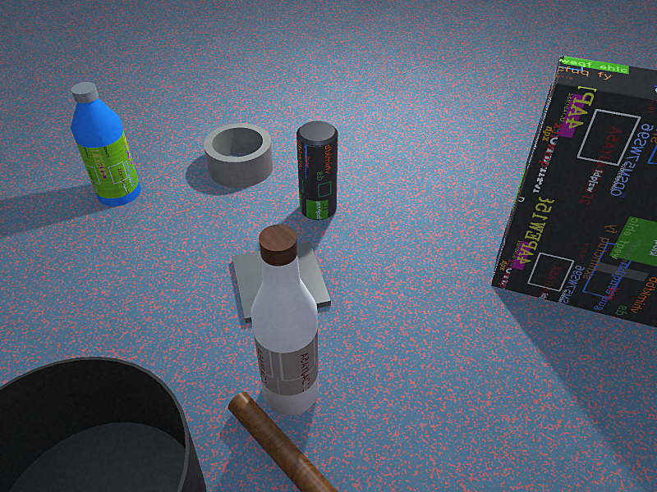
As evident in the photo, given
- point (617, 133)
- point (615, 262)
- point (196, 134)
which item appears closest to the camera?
point (617, 133)

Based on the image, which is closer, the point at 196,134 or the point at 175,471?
the point at 175,471

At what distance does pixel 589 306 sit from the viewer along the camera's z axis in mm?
679

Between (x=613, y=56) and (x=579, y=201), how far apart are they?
72.2cm

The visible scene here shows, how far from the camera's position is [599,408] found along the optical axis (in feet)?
1.948

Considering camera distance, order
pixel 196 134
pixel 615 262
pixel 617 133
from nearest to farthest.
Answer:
1. pixel 617 133
2. pixel 615 262
3. pixel 196 134

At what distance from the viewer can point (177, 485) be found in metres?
0.533

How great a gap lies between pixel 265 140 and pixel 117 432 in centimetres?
46.1

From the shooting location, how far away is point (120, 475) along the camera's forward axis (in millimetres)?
539

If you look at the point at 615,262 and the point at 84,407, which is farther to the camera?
the point at 615,262

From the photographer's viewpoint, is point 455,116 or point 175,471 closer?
point 175,471

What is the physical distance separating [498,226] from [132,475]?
0.551m

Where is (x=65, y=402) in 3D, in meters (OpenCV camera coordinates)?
(-0.248, 0.148, 0.532)

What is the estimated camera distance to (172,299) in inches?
27.35

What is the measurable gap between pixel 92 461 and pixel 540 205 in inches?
20.68

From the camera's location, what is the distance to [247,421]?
559 mm

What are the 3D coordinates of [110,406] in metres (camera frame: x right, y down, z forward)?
(-0.214, 0.158, 0.554)

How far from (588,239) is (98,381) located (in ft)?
1.712

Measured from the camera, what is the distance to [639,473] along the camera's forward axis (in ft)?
1.791

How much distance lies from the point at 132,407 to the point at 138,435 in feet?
0.110

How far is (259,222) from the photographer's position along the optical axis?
0.792m

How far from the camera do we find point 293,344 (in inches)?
19.64

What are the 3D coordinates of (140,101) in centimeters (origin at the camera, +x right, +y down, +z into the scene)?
(-33.9, -26.1, 101.4)
